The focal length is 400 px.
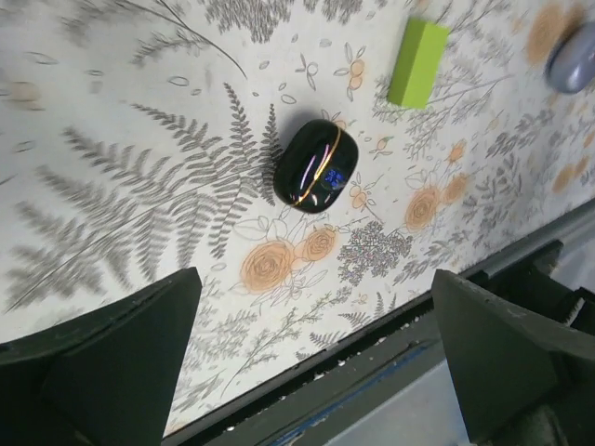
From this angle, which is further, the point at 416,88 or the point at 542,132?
the point at 542,132

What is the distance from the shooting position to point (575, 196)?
0.52 metres

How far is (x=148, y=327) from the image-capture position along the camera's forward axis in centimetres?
10.7

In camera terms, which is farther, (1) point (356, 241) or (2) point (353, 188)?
(1) point (356, 241)

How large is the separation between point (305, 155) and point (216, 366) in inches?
6.49

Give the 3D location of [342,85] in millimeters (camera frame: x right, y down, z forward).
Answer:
(26, -80, 232)

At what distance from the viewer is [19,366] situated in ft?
0.21

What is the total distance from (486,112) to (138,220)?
0.914 ft

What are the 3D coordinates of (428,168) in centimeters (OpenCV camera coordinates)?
(10.4, -4.3, 31.2)

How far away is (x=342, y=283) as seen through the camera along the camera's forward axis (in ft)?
1.05

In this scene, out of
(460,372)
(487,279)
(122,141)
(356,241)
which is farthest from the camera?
(487,279)

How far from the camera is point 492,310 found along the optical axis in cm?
9.8

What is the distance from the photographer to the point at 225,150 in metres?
0.21

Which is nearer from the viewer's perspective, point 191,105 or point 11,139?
point 11,139

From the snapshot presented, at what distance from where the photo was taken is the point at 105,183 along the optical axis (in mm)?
187

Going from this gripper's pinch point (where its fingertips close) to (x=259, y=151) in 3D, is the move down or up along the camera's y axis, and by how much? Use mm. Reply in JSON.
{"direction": "up", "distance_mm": 60}

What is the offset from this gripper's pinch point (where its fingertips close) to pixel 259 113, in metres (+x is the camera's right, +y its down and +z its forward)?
(-0.026, -0.078, 0.063)

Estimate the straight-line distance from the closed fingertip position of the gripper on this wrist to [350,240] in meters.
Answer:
0.15

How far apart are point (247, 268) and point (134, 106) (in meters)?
0.12

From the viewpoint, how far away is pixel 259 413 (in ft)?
1.11

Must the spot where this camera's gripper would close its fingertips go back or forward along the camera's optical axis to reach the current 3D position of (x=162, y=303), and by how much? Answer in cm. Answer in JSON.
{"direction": "back", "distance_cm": 3.3}

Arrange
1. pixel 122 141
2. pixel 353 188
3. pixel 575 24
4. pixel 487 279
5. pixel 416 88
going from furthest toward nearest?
pixel 487 279
pixel 575 24
pixel 353 188
pixel 416 88
pixel 122 141

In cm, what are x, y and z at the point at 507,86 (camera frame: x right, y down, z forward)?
(17.3, -11.3, 32.0)

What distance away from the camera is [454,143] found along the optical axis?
1.037 feet

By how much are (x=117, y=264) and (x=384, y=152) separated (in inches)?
7.13

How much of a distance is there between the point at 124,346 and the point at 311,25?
6.98 inches

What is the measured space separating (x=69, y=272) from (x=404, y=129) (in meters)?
0.22
